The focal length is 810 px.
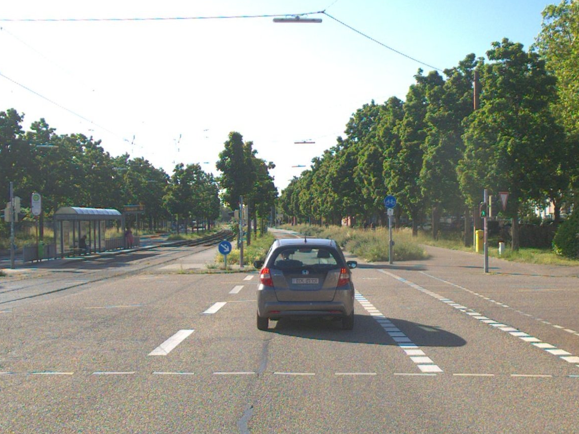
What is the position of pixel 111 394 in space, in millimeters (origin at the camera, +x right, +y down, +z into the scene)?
(-1822, 1733, 8393)

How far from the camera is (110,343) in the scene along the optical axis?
12.5 m

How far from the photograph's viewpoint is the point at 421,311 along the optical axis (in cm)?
1745

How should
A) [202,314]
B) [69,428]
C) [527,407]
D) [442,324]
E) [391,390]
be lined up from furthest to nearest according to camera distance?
[202,314] > [442,324] > [391,390] > [527,407] > [69,428]

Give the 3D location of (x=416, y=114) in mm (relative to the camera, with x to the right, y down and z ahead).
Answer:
(10242, -7849, 65222)

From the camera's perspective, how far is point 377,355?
10956mm

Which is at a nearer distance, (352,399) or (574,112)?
(352,399)

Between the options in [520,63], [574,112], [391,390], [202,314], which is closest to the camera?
[391,390]

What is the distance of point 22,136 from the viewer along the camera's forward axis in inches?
3208

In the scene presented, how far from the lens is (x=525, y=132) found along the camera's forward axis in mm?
43248

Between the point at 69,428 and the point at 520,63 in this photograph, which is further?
the point at 520,63

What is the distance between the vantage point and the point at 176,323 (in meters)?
15.1

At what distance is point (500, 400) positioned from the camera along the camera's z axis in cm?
791

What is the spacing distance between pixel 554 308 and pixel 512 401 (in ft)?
34.6

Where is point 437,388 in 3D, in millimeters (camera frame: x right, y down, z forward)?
(1574, 1743, 8540)

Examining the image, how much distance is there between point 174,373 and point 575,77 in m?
49.8

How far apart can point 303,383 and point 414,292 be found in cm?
1427

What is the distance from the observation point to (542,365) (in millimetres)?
10152

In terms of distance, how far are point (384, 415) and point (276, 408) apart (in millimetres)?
1033

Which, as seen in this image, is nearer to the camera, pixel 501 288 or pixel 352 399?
pixel 352 399

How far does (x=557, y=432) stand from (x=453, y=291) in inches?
665

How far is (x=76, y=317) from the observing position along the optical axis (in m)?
16.3

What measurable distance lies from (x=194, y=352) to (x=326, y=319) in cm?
263
